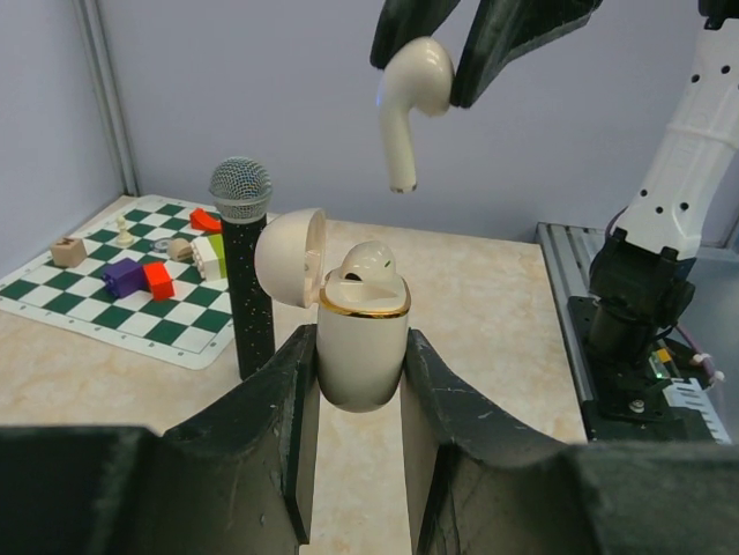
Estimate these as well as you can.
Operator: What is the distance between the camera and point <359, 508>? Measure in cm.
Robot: 40.4 cm
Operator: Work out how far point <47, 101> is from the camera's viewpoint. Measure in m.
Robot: 0.700 m
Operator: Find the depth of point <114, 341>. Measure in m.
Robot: 0.549 m
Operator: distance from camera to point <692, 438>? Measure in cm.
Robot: 47.0 cm
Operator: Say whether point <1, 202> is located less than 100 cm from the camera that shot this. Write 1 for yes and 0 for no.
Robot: 1
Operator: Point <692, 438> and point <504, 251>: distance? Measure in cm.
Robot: 36.1 cm
